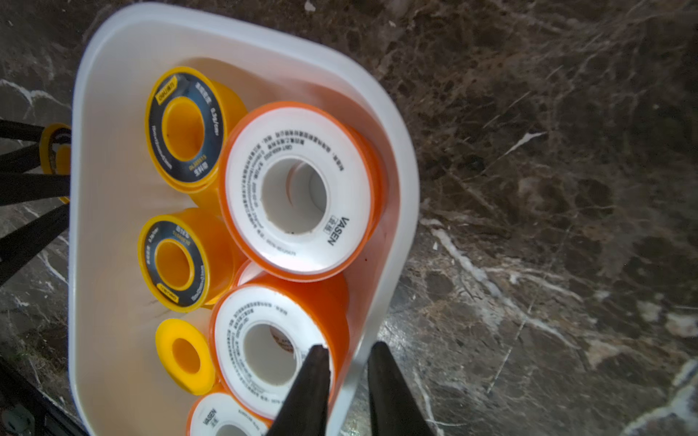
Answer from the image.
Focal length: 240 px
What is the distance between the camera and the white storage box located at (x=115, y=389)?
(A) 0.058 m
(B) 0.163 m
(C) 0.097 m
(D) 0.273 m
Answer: B
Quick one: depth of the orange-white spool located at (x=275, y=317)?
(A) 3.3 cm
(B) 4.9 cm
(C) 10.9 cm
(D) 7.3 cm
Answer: C
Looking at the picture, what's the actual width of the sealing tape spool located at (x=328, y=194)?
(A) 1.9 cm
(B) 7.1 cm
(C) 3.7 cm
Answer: B
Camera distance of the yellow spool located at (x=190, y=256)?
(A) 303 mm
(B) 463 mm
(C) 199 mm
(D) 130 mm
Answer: D
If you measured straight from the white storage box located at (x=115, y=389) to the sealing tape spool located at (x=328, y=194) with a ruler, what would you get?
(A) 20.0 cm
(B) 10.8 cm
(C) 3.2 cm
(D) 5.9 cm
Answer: A
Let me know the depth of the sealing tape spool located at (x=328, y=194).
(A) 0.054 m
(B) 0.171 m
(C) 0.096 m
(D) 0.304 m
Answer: C
